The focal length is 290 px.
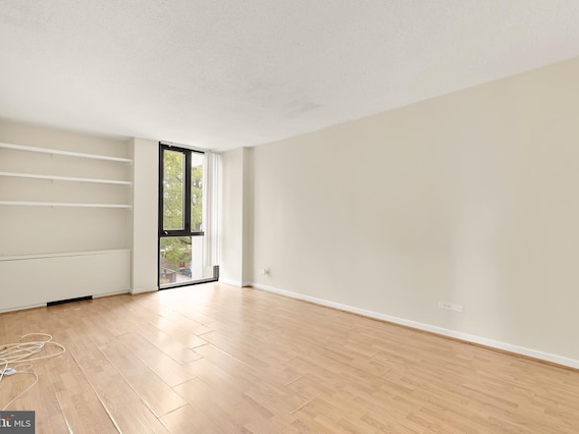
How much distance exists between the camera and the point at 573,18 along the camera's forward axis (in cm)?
209

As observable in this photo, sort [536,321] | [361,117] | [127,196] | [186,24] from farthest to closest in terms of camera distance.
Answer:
[127,196]
[361,117]
[536,321]
[186,24]

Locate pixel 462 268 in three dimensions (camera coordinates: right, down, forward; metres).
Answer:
(1.90, 0.57, 3.22)

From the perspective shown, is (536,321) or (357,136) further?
(357,136)

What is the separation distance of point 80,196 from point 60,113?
149 centimetres

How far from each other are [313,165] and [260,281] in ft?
8.09

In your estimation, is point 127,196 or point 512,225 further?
point 127,196

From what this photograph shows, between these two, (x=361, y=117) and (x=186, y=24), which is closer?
(x=186, y=24)

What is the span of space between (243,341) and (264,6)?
303 cm

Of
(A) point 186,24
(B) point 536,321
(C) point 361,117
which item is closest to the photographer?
(A) point 186,24

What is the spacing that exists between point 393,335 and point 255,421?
204 cm

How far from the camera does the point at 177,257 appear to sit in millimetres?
6039

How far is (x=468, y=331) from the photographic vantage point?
125 inches

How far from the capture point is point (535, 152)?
9.21 ft

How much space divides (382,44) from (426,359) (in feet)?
9.31

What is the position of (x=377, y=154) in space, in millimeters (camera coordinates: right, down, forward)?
(1194, -848, 3976)

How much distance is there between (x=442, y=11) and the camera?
6.58 ft

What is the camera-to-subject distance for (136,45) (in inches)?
93.8

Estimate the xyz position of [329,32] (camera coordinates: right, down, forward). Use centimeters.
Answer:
(30, -139, 221)

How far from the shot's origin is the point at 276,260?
5.36m

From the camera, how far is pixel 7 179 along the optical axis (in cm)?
433

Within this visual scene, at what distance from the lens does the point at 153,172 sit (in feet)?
17.5

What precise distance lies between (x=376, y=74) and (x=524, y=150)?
1.62m
